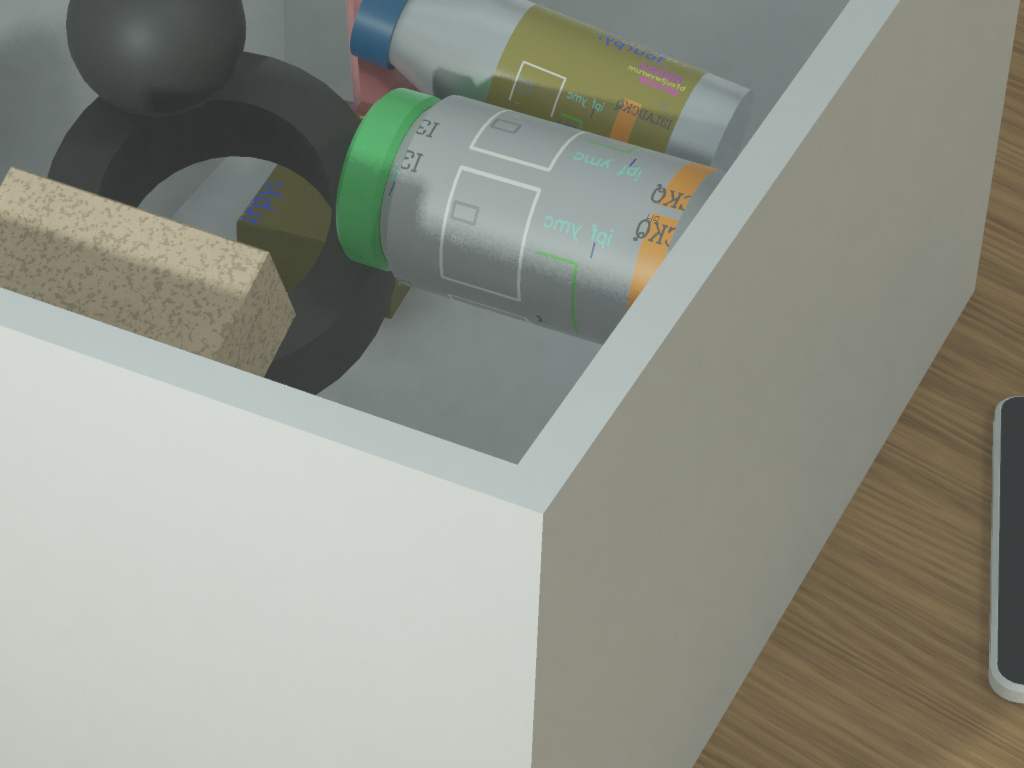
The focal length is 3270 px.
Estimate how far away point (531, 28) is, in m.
1.034
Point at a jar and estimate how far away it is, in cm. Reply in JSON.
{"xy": [513, 210], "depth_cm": 97.4}
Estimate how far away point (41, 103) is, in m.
1.118
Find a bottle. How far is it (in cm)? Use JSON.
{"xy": [556, 73], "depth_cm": 102.8}
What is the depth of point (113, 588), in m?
0.902
